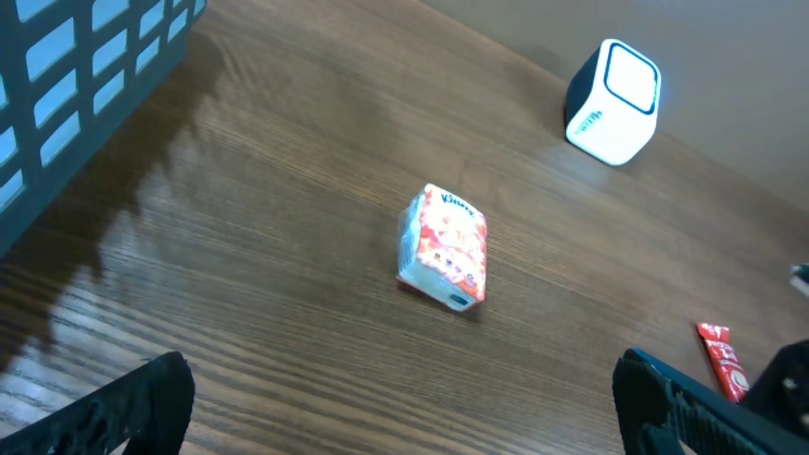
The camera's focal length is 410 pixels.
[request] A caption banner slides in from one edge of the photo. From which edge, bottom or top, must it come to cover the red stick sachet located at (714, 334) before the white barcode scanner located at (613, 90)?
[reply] bottom
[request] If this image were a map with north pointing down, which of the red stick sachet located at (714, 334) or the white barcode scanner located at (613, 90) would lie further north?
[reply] the red stick sachet
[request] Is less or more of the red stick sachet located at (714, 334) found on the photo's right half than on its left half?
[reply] more
